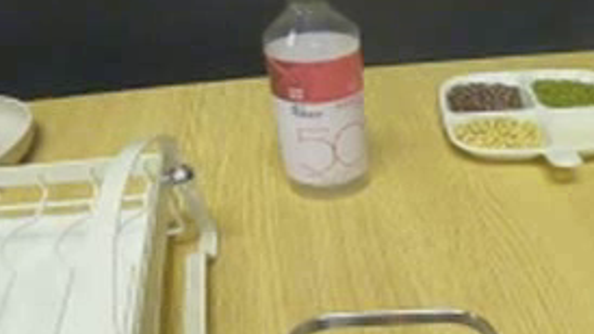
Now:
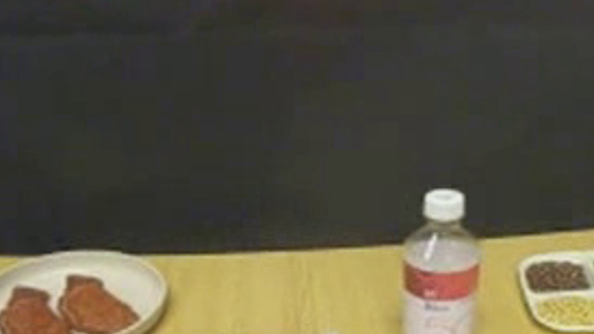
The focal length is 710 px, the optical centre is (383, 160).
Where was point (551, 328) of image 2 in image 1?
[471, 154]
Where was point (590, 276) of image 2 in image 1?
[525, 98]
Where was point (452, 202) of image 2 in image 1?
out of view
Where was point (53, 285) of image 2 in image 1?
out of view
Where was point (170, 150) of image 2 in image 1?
out of view
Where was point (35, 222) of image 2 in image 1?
out of view
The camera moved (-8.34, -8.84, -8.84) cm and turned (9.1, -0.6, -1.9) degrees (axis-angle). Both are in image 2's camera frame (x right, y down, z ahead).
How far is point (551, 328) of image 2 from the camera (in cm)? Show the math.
In image 1: (471, 154)
Lens distortion: too large to triangulate
Depth ≈ 62.8 cm
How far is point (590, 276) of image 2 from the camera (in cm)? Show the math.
In image 1: (525, 98)
Lens distortion: too large to triangulate
Depth ≈ 71.0 cm
